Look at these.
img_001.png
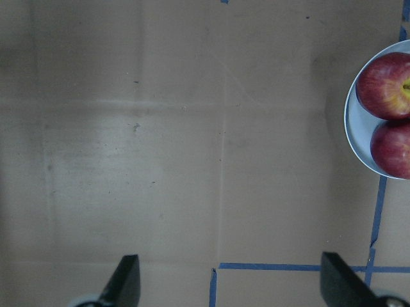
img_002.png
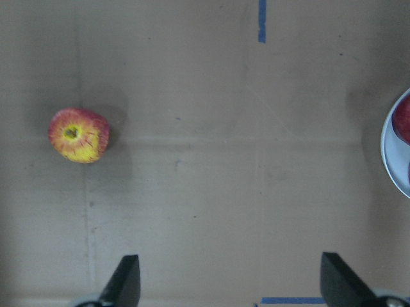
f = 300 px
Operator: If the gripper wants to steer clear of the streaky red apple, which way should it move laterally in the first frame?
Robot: Left
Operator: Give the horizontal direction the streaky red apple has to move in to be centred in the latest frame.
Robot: Right
